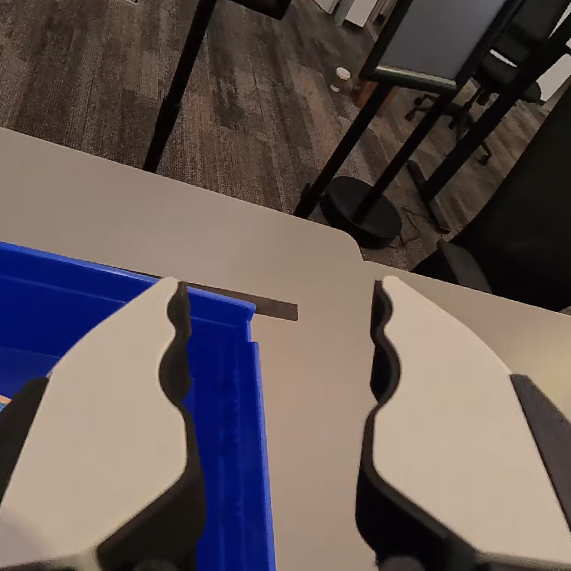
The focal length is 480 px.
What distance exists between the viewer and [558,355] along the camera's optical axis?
31.89 inches

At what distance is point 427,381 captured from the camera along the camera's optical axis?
0.090m

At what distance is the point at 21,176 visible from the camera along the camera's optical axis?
47.8 cm

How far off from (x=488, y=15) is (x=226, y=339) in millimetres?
669

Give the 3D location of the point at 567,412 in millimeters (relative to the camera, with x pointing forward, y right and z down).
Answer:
(719, 427, 194)

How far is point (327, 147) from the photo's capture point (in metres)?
2.458

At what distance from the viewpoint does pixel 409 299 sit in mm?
117

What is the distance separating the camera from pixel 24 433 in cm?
7.9

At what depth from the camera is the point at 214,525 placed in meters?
0.307

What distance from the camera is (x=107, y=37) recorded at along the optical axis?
7.049ft

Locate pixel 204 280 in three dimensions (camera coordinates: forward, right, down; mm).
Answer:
(503, -84, -3)

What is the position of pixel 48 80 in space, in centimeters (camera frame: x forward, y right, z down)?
(177.3, -85.2, -73.1)

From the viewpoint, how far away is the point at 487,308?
801mm
